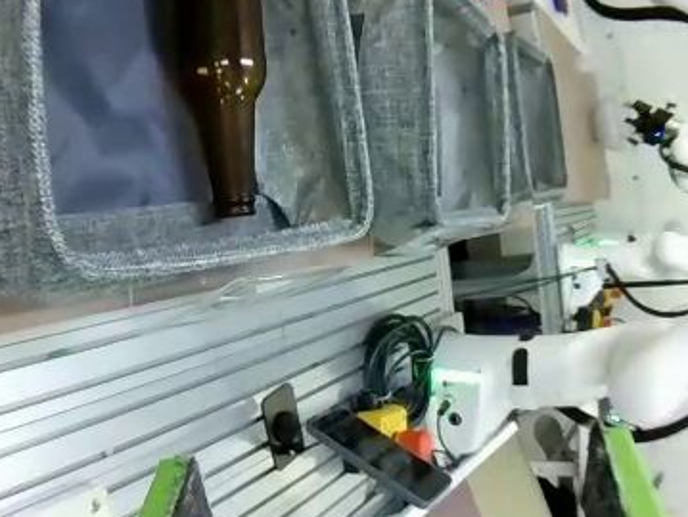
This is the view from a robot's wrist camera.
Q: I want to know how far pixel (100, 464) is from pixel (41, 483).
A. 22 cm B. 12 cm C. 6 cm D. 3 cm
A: C. 6 cm
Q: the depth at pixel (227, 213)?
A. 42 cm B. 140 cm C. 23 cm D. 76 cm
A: A. 42 cm
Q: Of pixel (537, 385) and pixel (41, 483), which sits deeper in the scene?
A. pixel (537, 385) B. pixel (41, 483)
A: A. pixel (537, 385)
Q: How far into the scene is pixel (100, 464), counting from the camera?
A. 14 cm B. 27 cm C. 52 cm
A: C. 52 cm
